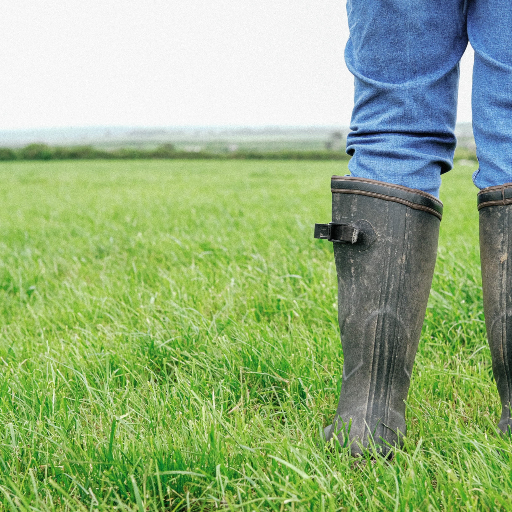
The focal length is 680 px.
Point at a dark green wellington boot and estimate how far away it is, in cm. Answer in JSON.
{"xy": [380, 304], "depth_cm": 101.5}
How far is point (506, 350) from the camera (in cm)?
98.5
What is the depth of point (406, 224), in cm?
100.9
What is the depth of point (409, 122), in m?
1.03
